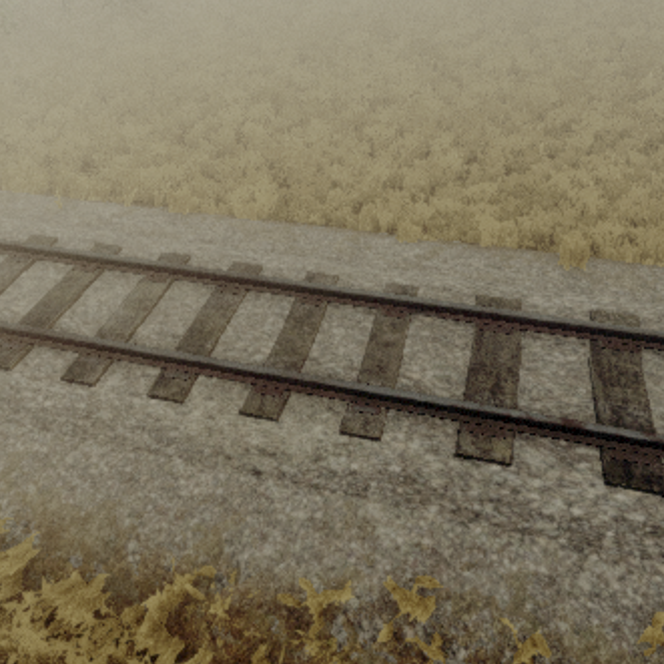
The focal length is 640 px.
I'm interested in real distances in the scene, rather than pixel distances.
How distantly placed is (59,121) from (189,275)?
7636 mm

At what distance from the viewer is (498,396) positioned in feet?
22.7

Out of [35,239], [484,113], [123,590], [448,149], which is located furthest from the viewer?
[484,113]

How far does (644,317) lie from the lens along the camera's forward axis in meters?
7.80

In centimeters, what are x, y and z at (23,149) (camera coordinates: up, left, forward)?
(372, 622, 1264)

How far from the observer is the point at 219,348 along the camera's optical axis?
302 inches

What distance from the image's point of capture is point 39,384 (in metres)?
7.36

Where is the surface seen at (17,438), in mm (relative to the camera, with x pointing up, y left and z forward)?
(-1089, 3342, 7009)

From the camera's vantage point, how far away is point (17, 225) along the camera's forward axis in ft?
32.5

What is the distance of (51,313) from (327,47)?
1132 centimetres

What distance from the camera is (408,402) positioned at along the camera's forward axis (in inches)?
267

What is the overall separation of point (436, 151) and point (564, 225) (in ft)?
10.5

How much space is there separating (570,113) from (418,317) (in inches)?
291

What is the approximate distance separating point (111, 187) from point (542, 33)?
12.2 meters

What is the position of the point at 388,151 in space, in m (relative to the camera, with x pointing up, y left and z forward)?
(3.40, -1.05, 11.65)

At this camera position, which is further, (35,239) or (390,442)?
(35,239)

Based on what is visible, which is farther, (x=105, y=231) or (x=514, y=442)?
(x=105, y=231)

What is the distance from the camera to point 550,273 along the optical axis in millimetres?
8735

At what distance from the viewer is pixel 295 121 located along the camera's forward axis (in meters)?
13.3

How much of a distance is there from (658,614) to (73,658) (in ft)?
15.2

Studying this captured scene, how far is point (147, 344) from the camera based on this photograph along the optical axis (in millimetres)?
7782

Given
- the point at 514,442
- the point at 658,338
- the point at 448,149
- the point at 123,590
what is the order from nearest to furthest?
1. the point at 123,590
2. the point at 514,442
3. the point at 658,338
4. the point at 448,149
